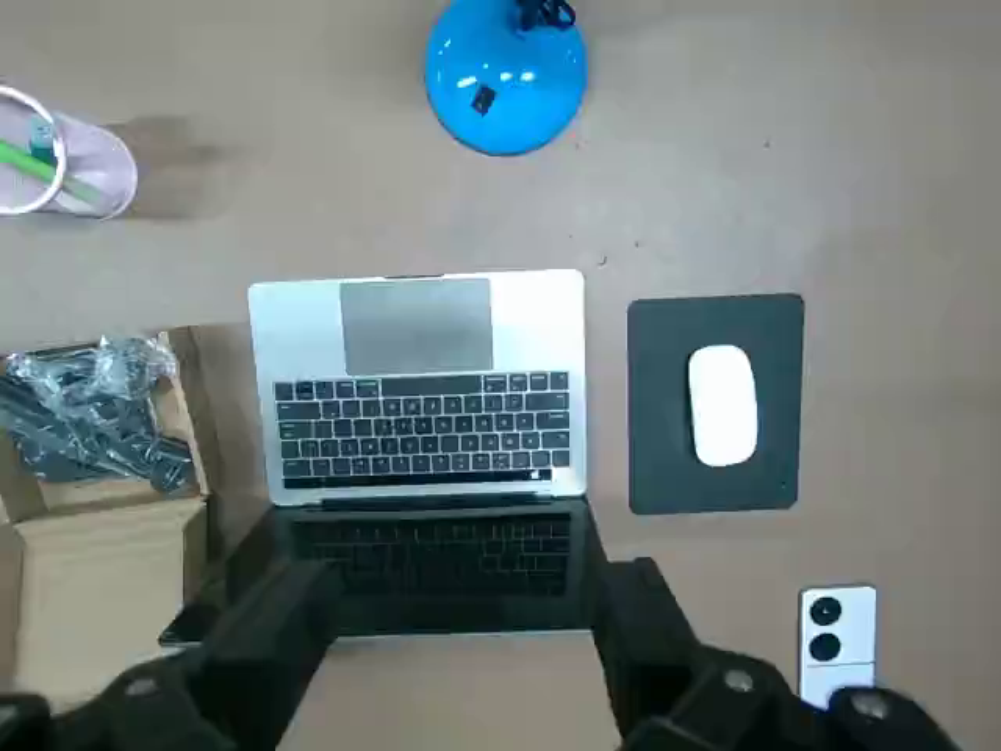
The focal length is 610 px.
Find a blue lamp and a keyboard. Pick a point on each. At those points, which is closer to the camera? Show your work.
Blue lamp: at (505, 63), depth: about 51.4 cm
Keyboard: at (498, 426), depth: about 56.9 cm
Comparison: 51.4 < 56.9
Closer: blue lamp
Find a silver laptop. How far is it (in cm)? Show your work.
Position in the image: (409, 387)
Opposite edges: (259, 397), (584, 382)
Size in pixels = sqrt((584 - 259)^2 + (397 - 382)^2) = 325 px
Actual size: about 30.4 cm
Distance = focal length * actual size / size in pixels = 610 * 30.4 / 325 = 57.1 cm
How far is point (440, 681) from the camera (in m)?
0.62
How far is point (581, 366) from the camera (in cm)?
55.9
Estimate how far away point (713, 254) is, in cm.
54.7
